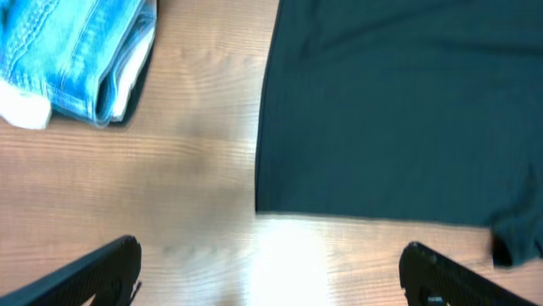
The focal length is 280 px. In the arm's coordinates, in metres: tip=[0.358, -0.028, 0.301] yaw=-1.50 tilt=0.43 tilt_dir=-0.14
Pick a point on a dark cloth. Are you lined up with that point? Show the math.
Dark cloth: pixel (400, 130)
Where the gripper would land: (251, 168)
Offset right in the picture ≈ 0.225 m
Offset up in the picture ≈ 0.058 m
Picture right, in the arm's axes = (cos(yaw), sin(yaw)) = (cos(-1.50), sin(-1.50)) = (0.071, -0.997)
Picture up, in the arm's axes = (-sin(yaw), cos(yaw)) = (0.997, 0.071)
Move = offset right × picture right + offset up × picture up = 0.225 × (0.071, -0.997) + 0.058 × (0.997, 0.071) = (0.074, -0.220) m
Goal = tip + move = (0.358, -0.028) + (0.074, -0.220) = (0.432, -0.248) m
Length of the move = √(0.074² + (-0.220)²) = 0.232 m
Lined up (within 0.02 m)? 0.232 ≥ 0.02, so no
